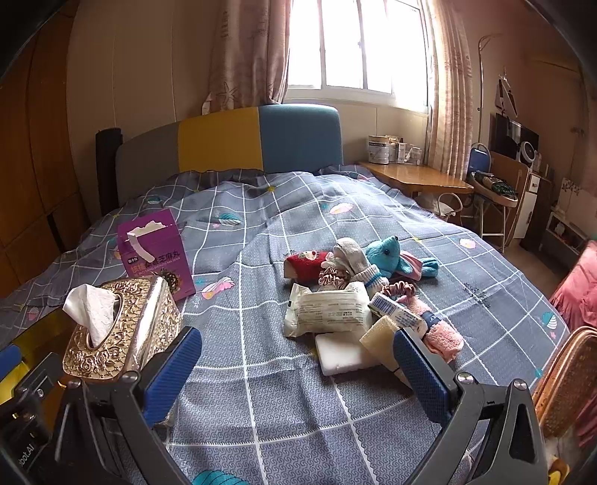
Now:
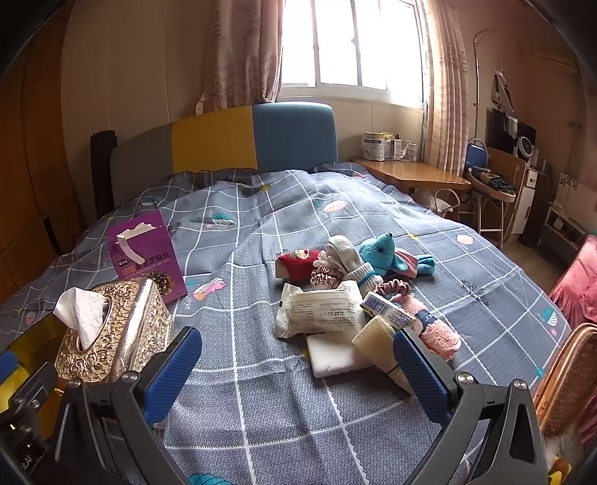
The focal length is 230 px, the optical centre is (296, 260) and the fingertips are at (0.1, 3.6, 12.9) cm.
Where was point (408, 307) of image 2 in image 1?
[414, 309]
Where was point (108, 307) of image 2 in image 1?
[119, 304]
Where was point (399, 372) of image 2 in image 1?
[401, 372]
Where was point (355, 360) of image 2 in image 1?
[362, 359]
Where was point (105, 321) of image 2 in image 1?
[116, 318]
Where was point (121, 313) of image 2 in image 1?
[132, 310]
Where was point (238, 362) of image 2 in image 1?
[247, 360]
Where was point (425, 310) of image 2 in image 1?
[429, 312]
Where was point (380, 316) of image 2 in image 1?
[388, 316]
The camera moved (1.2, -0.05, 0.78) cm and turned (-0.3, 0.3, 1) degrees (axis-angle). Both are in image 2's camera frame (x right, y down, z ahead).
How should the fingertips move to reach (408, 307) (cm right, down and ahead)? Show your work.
In image 1: (414, 309)
Lens distortion: too large to triangulate
Depth by eye ≈ 28.1 cm
Right of the camera ≈ 15.3 cm
Down from the camera ≈ 6.5 cm
From the fingertips = (right, down, depth) - fingertips = (15.3, 6.5, 28.1) - (0.1, 3.6, 12.9) = (15.2, 2.9, 15.2) cm
Between the fingers? no
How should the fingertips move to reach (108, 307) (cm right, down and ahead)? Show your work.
In image 1: (119, 304)
Lens distortion: too large to triangulate
Depth by eye ≈ 19.1 cm
Right of the camera ≈ -21.3 cm
Down from the camera ≈ 5.4 cm
From the fingertips = (right, down, depth) - fingertips = (-21.3, 5.4, 19.1) - (0.1, 3.6, 12.9) = (-21.4, 1.8, 6.2) cm
Between the fingers? no
